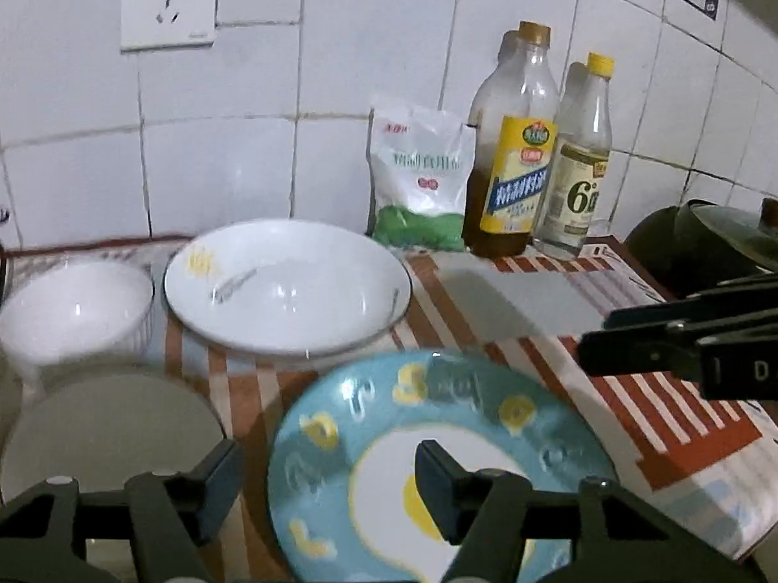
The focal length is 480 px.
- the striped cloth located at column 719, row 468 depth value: 28.2 cm
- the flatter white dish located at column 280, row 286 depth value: 42.7 cm
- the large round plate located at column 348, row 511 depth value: 24.1 cm
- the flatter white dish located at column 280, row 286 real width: 19.7 cm
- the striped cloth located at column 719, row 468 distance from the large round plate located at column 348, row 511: 31.1 cm
